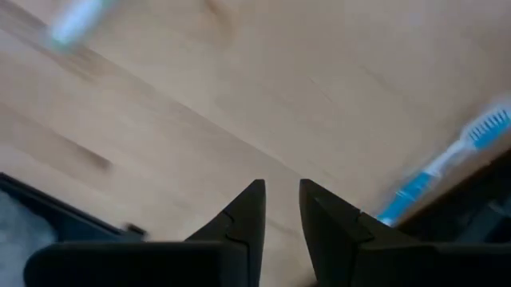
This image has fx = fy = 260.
### Is the gripper more to the left than the blue toothbrush located at column 414, row 188 is?
yes

### Where along the depth axis is the blue toothbrush located at column 414, row 188, counting from the camera? A rough figure will do.
About 8 inches.

